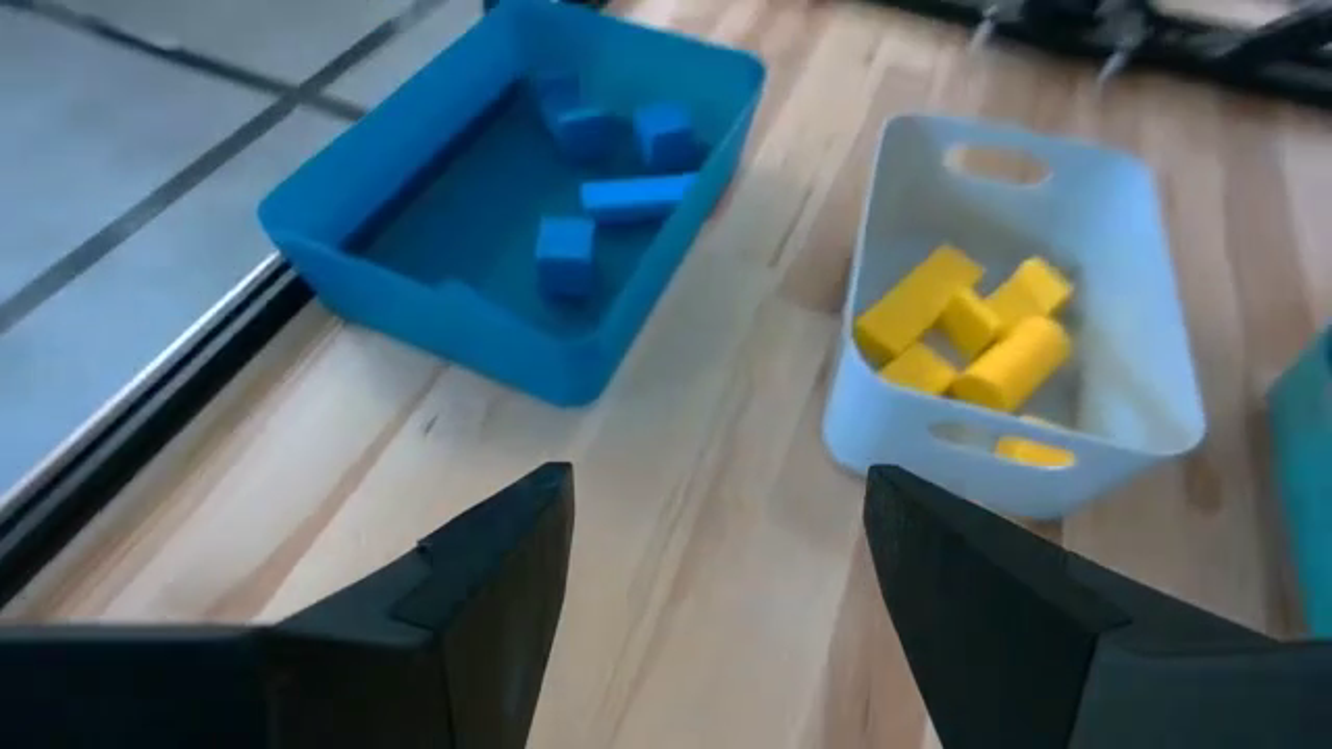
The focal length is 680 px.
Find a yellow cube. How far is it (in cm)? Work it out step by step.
Pixel: (918, 371)
Opposite edges: (899, 357), (944, 391)
Size in pixels = √((944 - 899)² + (391 - 357)²) = 56 px
Actual size ≈ 2.8 cm
Depth = focal length × actual size / size in pixels = 680 × 2.8 / 56 = 34.0 cm
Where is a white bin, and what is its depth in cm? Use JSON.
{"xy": [1079, 219], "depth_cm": 37.9}
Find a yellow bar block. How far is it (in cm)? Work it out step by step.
Pixel: (904, 313)
Opposite edges: (899, 284), (933, 323)
Size in pixels = √((933 - 899)² + (323 - 284)²) = 52 px
Actual size ≈ 2.9 cm
Depth = focal length × actual size / size in pixels = 680 × 2.9 / 52 = 37.9 cm
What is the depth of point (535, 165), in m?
0.449
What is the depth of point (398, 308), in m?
0.324
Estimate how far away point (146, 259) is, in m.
1.482
